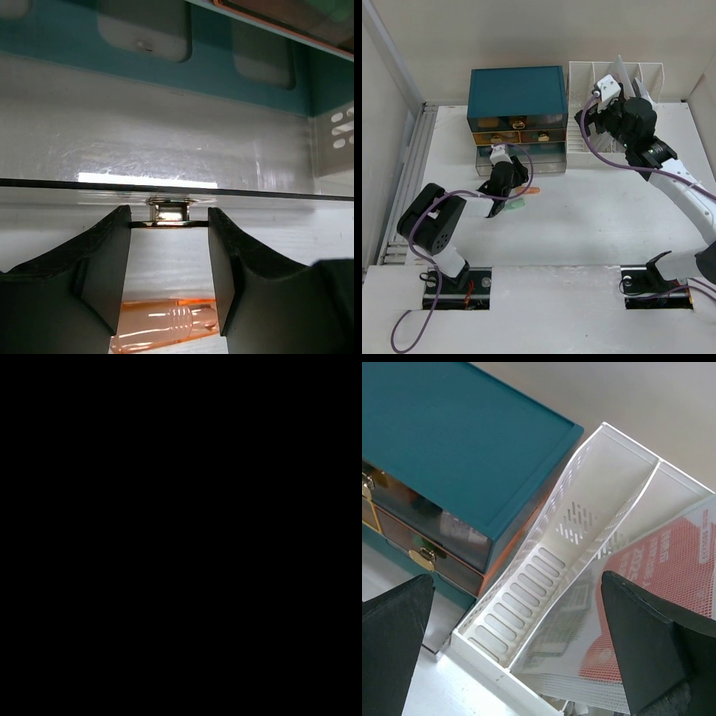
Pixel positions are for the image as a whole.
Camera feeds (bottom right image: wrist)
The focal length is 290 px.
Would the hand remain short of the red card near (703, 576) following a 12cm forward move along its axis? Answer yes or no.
No.
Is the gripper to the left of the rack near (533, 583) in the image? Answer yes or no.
Yes.
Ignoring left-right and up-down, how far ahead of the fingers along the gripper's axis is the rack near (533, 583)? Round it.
7in.
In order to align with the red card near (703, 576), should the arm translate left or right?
Right.
